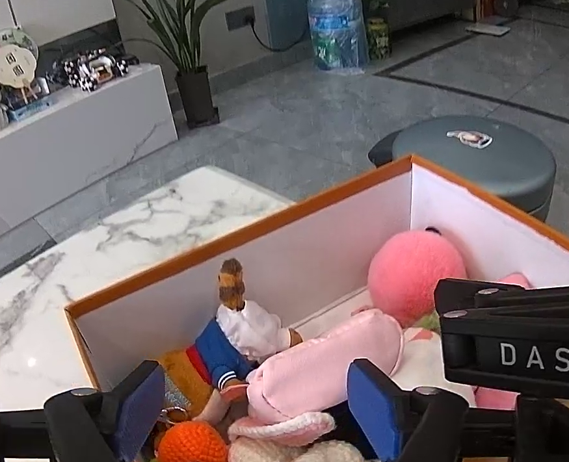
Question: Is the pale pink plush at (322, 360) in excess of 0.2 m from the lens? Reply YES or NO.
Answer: YES.

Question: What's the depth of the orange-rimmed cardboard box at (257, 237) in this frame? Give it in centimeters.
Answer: 34.2 cm.

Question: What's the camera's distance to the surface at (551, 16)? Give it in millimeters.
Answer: 3309 mm.

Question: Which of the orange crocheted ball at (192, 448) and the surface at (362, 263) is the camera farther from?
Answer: The surface at (362, 263).

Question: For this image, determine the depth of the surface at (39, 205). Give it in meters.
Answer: 1.501 m.

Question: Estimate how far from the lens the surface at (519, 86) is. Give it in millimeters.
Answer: 1982 mm.

